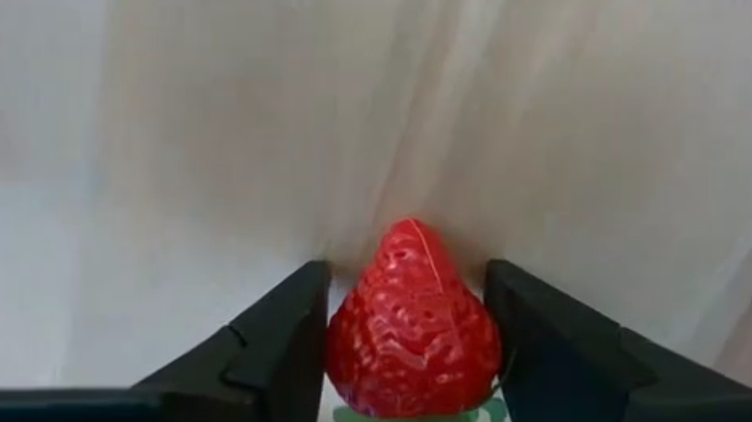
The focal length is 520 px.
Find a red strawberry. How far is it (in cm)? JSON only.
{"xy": [413, 339], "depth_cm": 8.4}
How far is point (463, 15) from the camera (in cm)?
9.1
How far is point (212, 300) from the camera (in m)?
0.114
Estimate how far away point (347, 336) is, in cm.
8.8
